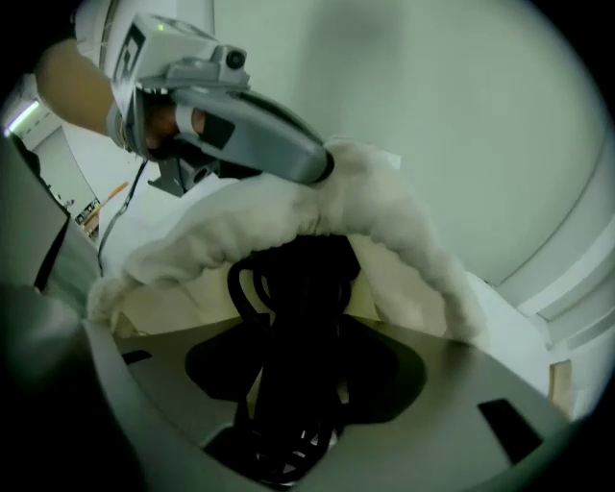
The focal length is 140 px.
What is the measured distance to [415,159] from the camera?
35.3 centimetres

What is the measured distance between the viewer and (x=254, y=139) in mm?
64

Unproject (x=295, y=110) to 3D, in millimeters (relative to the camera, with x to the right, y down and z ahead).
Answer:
(-41, -464, 399)

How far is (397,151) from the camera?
0.364m

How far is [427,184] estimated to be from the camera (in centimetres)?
38.2

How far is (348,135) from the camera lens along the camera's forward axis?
1.305ft

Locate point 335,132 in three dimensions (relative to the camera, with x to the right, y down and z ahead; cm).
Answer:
(9.5, -37.3, 40.7)

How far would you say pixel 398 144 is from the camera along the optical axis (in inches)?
13.74

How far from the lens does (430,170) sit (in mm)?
347

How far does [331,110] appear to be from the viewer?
35.9cm

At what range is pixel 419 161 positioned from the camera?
35.0 centimetres

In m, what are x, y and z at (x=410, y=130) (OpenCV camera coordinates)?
(0.300, -0.332, 0.302)
